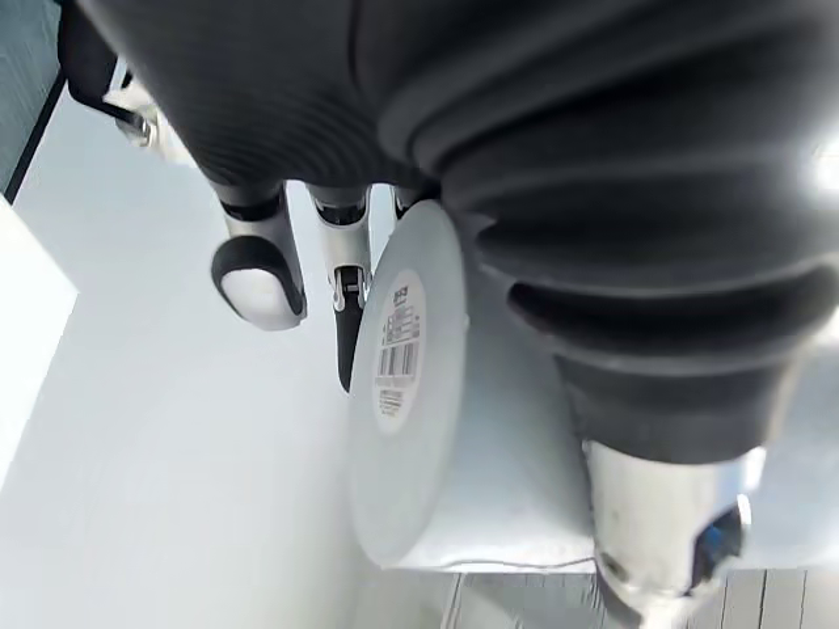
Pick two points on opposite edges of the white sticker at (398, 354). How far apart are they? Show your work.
Physical size ~ 3.9 cm
Endpoints: (387, 433), (411, 269)
Apparent size = sqrt((411 - 387)**2 + (433 - 269)**2) = 166 px
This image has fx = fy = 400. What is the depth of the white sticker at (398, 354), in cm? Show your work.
Depth = focal length * physical size / apparent size = 400 * 3.9 / 166 = 9.4 cm
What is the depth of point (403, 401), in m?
0.090
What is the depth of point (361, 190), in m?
0.143
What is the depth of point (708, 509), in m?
0.064
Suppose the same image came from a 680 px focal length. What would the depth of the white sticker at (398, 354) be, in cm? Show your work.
Depth = focal length * physical size / apparent size = 680 * 3.9 / 166 = 16.0 cm
